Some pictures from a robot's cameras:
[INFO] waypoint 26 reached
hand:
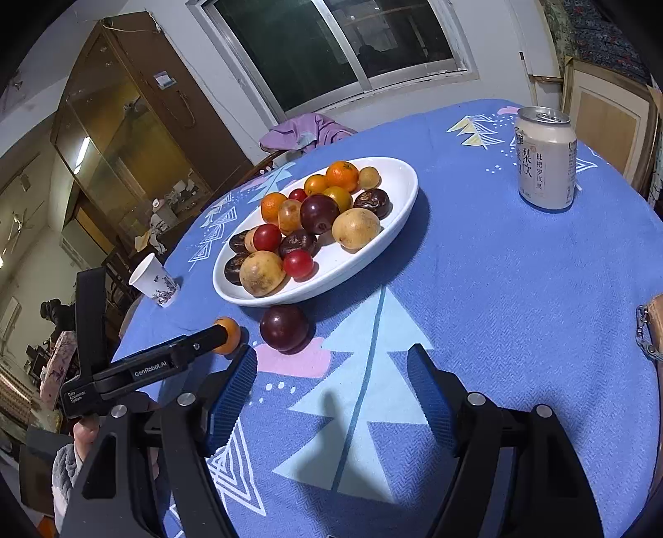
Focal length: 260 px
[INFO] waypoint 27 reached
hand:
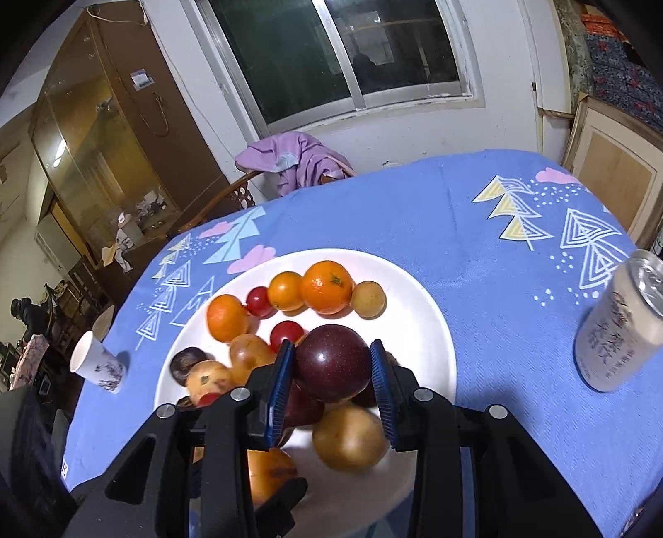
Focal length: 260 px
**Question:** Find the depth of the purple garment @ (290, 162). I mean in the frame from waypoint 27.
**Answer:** That's 868 mm.

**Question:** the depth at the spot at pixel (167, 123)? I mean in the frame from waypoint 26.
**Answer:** The spot at pixel (167, 123) sits about 834 mm away.

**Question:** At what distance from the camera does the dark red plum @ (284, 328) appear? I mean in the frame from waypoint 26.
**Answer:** Somewhere near 193 mm.

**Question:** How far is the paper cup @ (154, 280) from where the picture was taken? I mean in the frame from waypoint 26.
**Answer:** Its depth is about 357 mm.

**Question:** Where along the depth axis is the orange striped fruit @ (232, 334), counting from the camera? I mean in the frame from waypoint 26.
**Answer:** Around 216 mm.

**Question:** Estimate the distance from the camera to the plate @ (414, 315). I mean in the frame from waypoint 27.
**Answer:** I'd say 176 mm.

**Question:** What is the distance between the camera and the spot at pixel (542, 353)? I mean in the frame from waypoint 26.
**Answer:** It's 115 mm away.

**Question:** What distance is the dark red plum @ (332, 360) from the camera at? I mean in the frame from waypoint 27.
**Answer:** Roughly 109 mm from the viewpoint.

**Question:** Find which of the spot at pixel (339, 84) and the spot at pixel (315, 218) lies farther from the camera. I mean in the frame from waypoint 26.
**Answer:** the spot at pixel (339, 84)

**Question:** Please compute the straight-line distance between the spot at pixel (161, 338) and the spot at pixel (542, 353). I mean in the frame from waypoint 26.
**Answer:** roughly 457 mm

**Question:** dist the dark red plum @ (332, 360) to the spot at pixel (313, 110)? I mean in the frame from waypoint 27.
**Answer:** Around 1342 mm.

